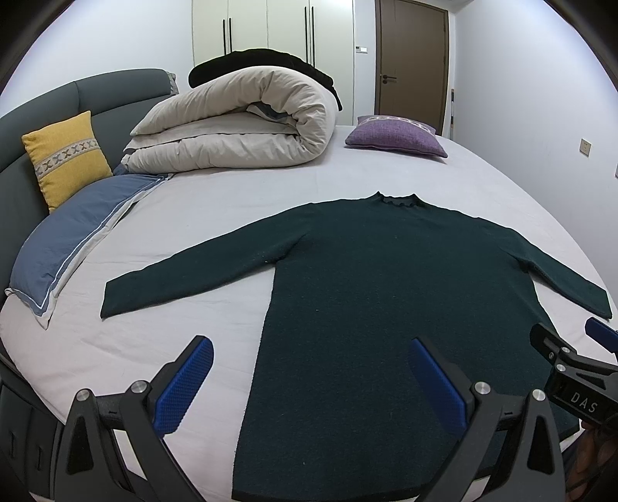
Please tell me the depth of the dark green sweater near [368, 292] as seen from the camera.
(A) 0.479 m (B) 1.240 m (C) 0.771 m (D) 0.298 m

D

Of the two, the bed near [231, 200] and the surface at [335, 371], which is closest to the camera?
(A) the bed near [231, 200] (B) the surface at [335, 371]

B

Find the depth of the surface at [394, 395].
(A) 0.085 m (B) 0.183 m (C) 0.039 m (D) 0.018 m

B

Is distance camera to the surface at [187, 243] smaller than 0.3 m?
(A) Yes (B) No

B

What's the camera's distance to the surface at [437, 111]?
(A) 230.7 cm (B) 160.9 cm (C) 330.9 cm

A

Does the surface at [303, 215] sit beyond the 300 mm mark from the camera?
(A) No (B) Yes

B

